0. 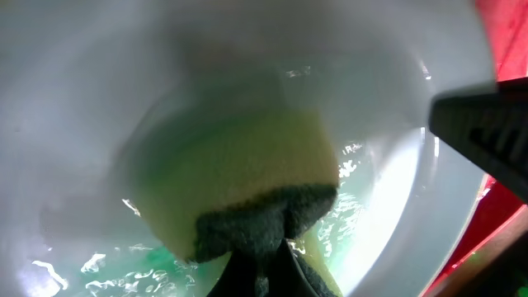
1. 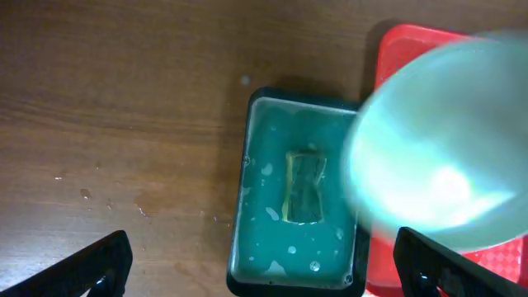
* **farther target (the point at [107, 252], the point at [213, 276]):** The point at [213, 276].
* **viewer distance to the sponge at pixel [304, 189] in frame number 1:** 36.8 centimeters.
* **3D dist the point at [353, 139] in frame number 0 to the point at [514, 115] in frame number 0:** 5.1 centimeters.
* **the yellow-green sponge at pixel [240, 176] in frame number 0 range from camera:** 7.8 centimeters.
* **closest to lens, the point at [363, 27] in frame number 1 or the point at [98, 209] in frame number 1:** The point at [98, 209] in frame number 1.
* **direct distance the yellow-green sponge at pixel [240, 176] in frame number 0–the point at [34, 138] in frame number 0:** 5.1 centimeters.
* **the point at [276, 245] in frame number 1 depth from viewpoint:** 37.5 centimeters.
